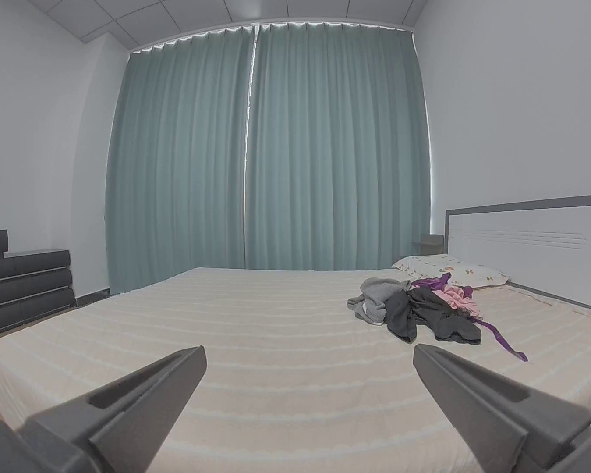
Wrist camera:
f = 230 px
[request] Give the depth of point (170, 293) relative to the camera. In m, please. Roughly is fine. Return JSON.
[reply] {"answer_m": 1.0}
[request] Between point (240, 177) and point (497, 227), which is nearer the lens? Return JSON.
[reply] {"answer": "point (497, 227)"}
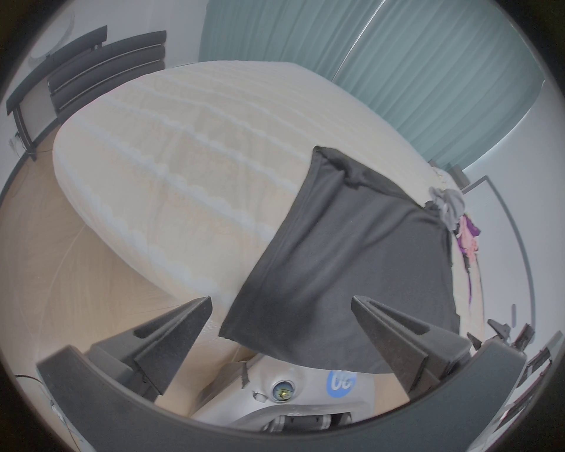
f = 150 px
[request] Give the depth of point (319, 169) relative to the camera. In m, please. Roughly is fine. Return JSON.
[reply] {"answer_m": 0.2}
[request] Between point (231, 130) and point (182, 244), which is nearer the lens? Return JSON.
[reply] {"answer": "point (182, 244)"}
